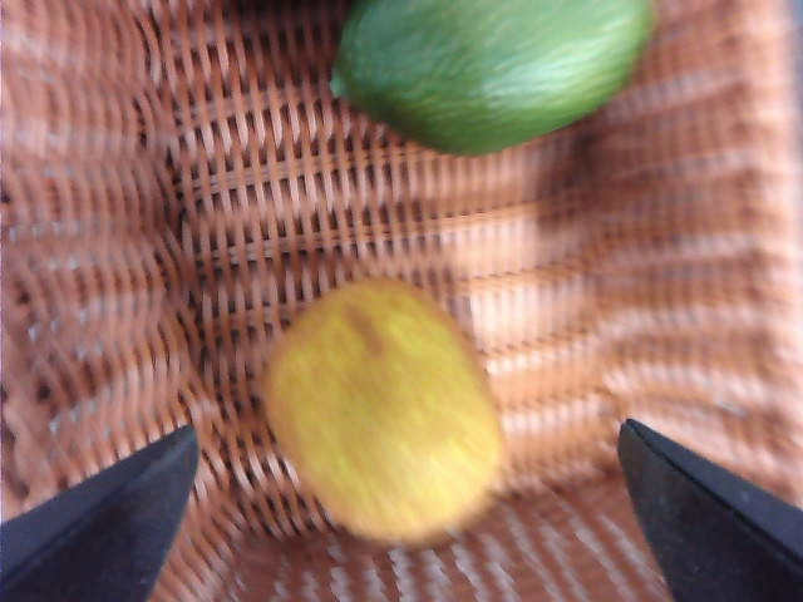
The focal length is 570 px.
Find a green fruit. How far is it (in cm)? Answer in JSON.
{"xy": [467, 75], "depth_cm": 13.5}
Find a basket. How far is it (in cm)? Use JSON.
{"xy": [193, 188], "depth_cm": 17.3}
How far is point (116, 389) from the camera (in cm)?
14.7
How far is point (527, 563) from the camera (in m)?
0.172
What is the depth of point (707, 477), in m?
0.094
